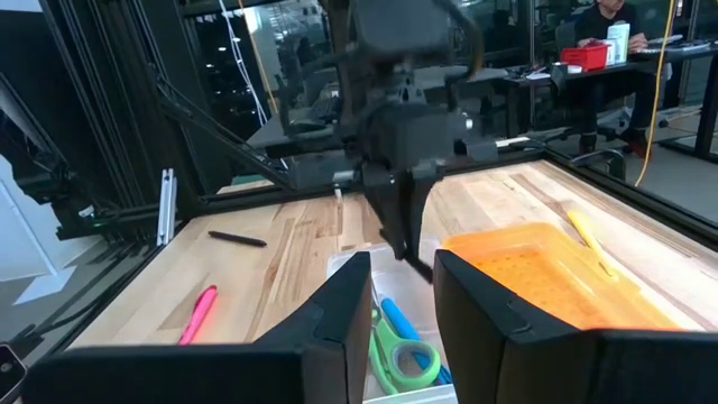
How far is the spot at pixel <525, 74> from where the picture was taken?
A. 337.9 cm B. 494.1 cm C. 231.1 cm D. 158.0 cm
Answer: C. 231.1 cm
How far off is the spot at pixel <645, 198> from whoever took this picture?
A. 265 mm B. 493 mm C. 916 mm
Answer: B. 493 mm
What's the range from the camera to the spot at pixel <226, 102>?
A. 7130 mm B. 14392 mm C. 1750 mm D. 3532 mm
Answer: D. 3532 mm
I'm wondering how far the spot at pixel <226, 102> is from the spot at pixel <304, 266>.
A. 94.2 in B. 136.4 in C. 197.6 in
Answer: B. 136.4 in
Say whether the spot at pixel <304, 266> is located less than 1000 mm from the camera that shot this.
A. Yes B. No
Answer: A. Yes
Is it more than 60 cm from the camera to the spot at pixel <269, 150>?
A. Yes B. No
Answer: A. Yes
